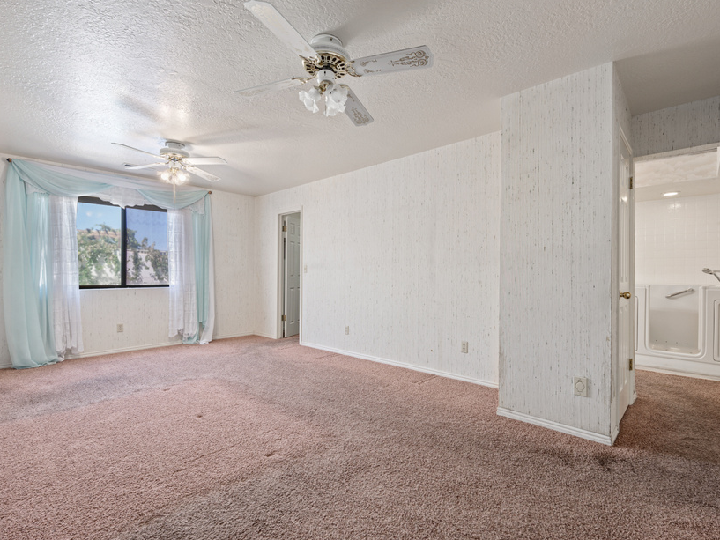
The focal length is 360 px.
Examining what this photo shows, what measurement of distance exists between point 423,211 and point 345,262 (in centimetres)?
137

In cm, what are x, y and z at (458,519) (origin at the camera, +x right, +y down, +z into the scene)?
(42, 106, 151)

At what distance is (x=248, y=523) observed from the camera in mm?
1524

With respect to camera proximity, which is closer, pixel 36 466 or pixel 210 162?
pixel 36 466

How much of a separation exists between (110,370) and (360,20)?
4205 mm

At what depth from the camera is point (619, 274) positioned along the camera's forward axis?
244 cm

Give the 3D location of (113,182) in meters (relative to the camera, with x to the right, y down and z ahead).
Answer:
(-3.18, -1.13, 4.78)

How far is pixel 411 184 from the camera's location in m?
4.05

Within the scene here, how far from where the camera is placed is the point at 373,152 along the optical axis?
398cm

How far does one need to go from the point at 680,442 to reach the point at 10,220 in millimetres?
6377

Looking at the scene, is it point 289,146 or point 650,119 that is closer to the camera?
point 650,119

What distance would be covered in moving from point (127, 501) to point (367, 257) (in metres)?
3.31

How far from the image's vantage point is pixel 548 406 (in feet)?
7.86

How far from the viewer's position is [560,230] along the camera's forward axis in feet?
7.80

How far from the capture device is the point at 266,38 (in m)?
2.05

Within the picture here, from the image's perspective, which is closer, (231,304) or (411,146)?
(411,146)

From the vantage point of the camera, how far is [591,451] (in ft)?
6.78

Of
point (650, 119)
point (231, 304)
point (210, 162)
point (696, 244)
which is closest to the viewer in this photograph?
point (650, 119)

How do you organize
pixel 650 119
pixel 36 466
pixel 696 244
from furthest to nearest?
pixel 696 244 → pixel 650 119 → pixel 36 466

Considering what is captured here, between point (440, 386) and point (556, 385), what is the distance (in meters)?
1.18

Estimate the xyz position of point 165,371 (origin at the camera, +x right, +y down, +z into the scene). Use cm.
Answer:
(-210, 110, 396)

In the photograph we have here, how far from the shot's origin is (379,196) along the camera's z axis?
14.4 feet

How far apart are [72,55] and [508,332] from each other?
332 cm
